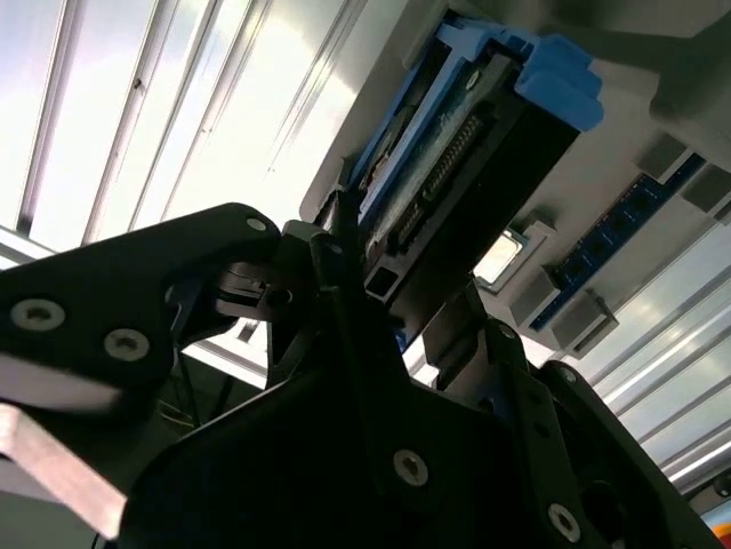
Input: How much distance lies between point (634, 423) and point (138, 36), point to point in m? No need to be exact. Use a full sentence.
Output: Going straight from point (634, 423) to point (138, 36) covers 0.43 meters.
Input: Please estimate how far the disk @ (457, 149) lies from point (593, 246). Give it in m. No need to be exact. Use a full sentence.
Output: Measured in 3D, the distance from the disk @ (457, 149) to point (593, 246) is 0.19 meters.
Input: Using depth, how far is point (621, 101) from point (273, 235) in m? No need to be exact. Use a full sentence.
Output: Going straight from point (621, 101) to point (273, 235) covers 0.21 meters.
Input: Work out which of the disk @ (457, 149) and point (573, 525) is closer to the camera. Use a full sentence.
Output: When the disk @ (457, 149) and point (573, 525) are compared by distance to the camera, the closer is point (573, 525).
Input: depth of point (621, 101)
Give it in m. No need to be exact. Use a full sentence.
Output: Measured from the camera, point (621, 101) is 0.23 meters away.
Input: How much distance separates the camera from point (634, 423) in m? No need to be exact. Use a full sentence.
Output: The range from the camera to point (634, 423) is 0.36 meters.
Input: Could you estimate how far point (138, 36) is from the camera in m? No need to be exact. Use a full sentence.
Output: Point (138, 36) has a depth from the camera of 0.23 meters.
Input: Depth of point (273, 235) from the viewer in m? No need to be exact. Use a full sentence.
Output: In camera coordinates, point (273, 235) has a depth of 0.11 meters.
